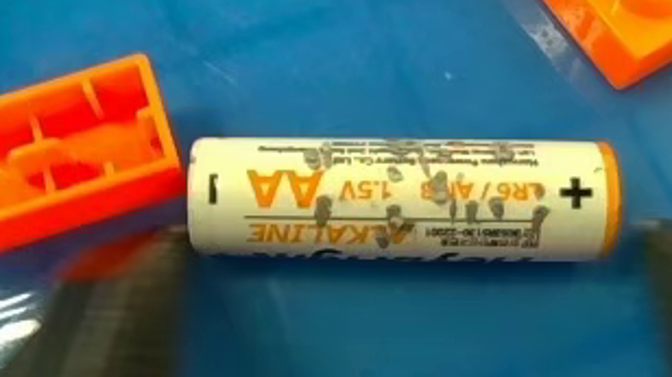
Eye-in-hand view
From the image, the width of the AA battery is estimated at 14 millimetres.
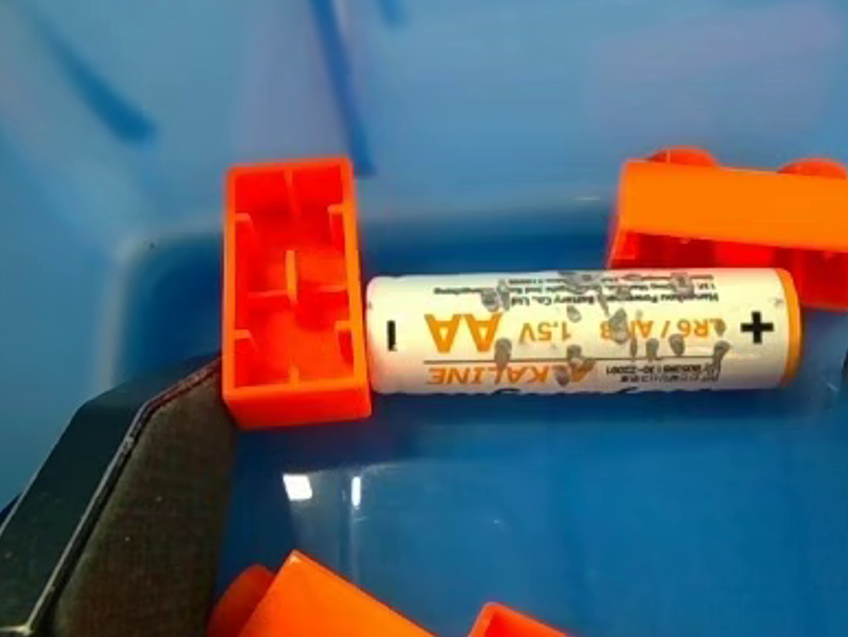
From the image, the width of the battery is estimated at 15 millimetres.
